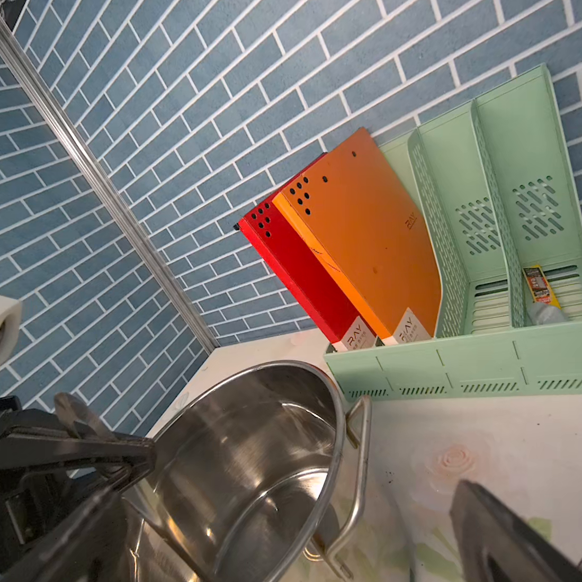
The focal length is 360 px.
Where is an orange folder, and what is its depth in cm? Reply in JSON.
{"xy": [349, 207], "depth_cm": 46.3}
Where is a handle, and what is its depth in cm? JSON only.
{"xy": [359, 440], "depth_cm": 27.3}
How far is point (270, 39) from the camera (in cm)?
57.9
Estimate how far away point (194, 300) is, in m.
1.028
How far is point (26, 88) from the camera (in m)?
0.822
